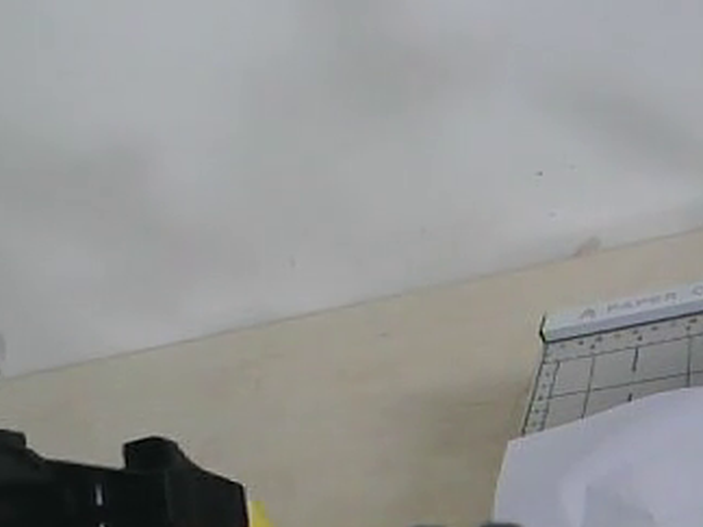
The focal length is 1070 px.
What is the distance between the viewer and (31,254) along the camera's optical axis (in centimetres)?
89.7

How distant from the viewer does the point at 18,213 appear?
87.7 centimetres

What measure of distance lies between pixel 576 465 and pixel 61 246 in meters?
0.541

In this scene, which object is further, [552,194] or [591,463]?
[552,194]

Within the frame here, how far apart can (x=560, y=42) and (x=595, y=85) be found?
3.4cm

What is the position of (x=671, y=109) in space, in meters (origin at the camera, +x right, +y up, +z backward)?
(0.196, 0.095, -0.645)

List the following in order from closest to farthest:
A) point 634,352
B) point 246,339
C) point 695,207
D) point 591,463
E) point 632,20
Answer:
point 591,463 < point 634,352 < point 632,20 < point 695,207 < point 246,339

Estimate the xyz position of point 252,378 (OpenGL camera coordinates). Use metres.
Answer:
(-0.071, -0.084, -0.788)

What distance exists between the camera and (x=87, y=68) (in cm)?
77.7

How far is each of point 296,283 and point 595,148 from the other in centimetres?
26.2

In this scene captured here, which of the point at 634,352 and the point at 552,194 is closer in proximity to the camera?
the point at 634,352

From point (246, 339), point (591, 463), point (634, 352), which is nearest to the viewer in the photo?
point (591, 463)

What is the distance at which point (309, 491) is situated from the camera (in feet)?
2.041

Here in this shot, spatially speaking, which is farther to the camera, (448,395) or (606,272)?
(606,272)

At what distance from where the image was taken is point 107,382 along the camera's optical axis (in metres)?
0.899

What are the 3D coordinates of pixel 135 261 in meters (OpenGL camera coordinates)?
(-0.167, 0.001, -0.865)

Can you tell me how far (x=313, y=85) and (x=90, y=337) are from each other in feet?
1.112

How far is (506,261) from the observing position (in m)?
0.748

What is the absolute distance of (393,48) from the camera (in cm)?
68.7

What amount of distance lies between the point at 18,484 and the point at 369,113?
38.9 cm

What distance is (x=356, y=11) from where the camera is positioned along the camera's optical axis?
682 mm

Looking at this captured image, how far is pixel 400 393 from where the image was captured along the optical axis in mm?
670
